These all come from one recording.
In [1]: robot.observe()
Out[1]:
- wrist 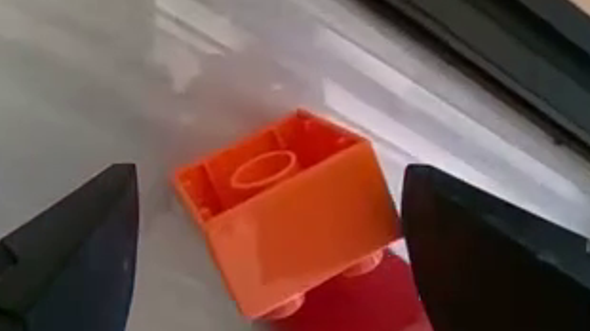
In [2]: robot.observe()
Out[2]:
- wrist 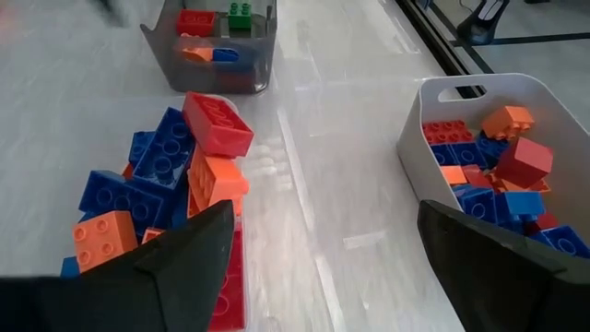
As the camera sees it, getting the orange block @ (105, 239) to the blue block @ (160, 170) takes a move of 0.023 meters right, 0.046 meters up and 0.032 meters forward.
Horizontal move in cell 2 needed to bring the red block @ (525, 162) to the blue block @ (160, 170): left.
